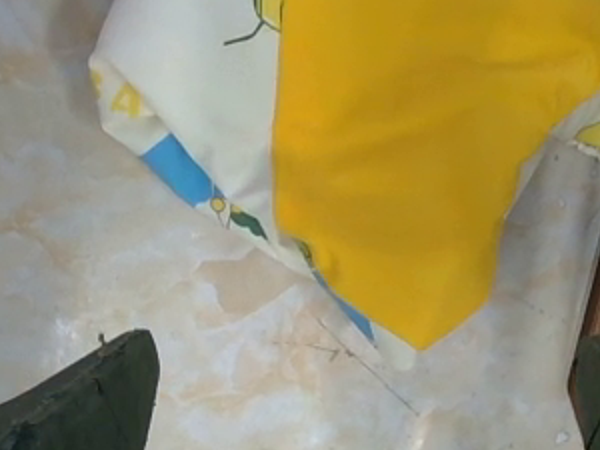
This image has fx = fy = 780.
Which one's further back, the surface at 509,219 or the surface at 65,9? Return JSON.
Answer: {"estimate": "surface at 509,219"}
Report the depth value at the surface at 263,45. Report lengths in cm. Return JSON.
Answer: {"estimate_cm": 29}
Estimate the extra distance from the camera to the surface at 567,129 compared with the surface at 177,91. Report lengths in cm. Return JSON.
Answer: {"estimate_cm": 7}
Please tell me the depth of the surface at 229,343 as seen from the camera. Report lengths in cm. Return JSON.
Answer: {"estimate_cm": 34}
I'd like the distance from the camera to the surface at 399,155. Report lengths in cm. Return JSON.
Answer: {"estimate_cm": 31}
